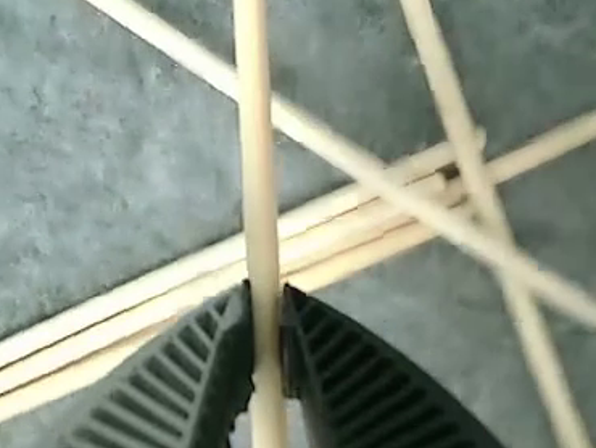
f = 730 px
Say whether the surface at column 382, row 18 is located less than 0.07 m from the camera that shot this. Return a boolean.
false
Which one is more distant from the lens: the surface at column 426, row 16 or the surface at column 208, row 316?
the surface at column 426, row 16
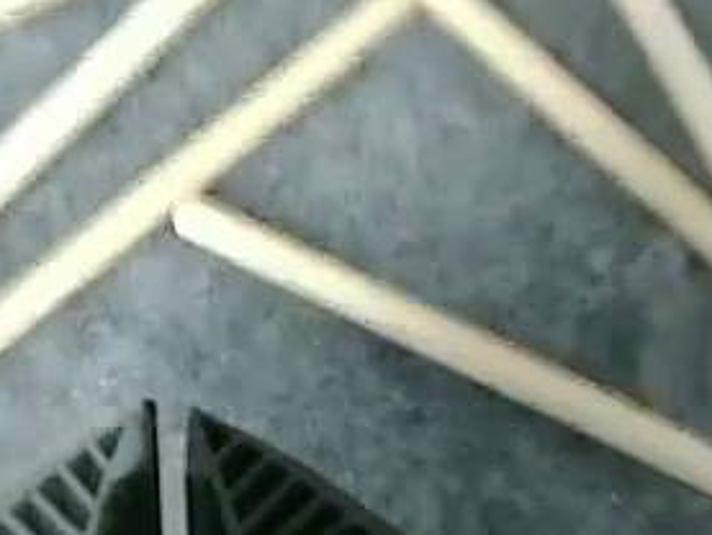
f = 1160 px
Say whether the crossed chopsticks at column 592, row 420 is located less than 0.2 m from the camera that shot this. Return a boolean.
true
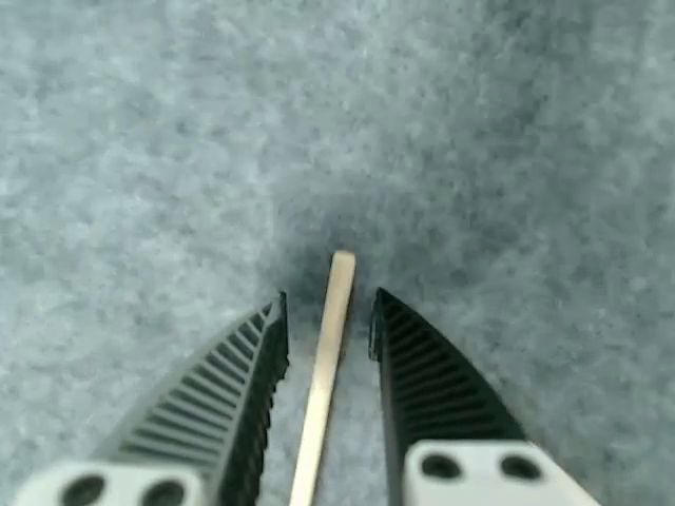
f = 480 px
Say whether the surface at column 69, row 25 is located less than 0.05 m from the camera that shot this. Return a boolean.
false
